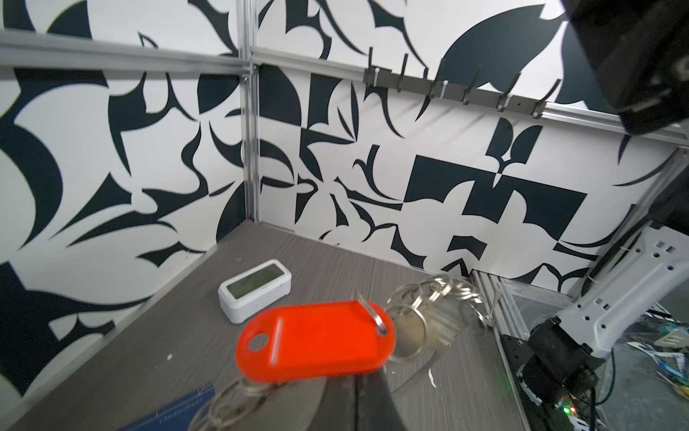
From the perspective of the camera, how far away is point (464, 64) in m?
0.540

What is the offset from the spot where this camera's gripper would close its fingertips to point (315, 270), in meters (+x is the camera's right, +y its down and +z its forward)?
(-0.097, 0.107, 0.532)

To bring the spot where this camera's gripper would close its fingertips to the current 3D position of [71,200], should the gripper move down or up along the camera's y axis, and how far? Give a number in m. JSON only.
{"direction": "up", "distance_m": 0.058}

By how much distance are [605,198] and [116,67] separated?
1005 mm

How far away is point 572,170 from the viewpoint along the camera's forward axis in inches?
23.01

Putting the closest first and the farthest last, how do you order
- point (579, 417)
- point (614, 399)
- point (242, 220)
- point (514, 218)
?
point (579, 417) → point (614, 399) → point (514, 218) → point (242, 220)

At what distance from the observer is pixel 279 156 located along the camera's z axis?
28.59 inches

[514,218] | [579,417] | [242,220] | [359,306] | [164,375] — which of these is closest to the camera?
[359,306]

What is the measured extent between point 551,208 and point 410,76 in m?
0.484

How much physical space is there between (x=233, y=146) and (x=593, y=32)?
716mm

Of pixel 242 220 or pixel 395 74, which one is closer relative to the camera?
pixel 395 74

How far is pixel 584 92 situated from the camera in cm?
51.6

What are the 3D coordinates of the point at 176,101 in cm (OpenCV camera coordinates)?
(-35.0, -19.2, 47.5)

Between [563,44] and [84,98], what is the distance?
84.5 centimetres

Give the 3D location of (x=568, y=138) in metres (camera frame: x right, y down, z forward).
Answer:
(0.501, -0.145, 0.561)

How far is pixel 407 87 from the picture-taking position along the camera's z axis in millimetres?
554

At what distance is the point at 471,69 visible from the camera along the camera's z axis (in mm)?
541

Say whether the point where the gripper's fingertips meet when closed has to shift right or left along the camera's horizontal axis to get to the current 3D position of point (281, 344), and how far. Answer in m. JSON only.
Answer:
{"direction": "left", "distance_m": 0.020}

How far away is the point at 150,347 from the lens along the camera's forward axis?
40.9 cm

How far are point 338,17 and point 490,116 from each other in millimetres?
414

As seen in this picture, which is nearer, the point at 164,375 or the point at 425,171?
the point at 164,375

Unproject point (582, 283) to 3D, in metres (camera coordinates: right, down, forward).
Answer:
(0.653, 0.208, 0.686)

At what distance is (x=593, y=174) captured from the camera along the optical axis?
0.579 meters

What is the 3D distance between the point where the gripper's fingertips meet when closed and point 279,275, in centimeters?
47.0

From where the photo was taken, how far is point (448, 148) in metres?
0.618

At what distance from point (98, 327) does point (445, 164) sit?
777 mm
